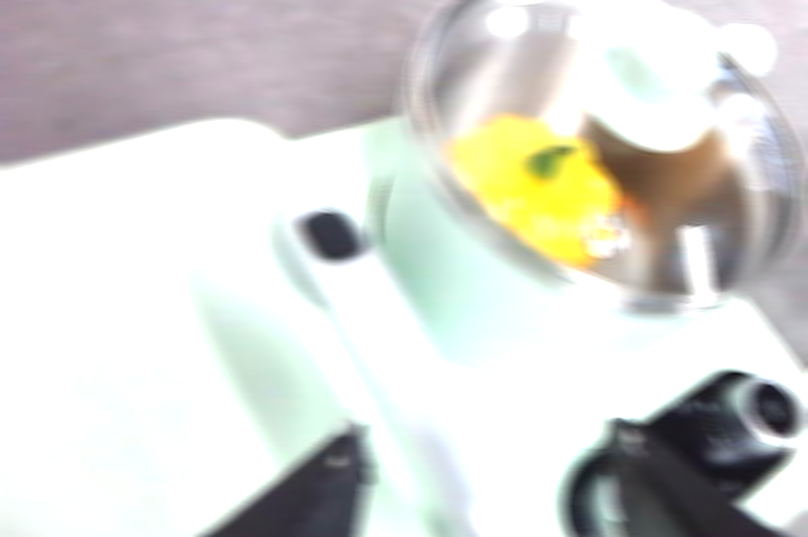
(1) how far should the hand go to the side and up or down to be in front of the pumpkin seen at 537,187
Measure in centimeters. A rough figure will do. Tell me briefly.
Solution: Move the gripper 2 cm right and 1 cm up.
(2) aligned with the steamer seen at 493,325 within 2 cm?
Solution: no
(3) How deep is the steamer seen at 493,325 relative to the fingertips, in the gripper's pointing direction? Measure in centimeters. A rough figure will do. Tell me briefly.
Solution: Still 13 cm.
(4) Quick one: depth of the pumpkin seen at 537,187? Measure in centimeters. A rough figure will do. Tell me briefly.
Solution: I'd estimate 28 cm.
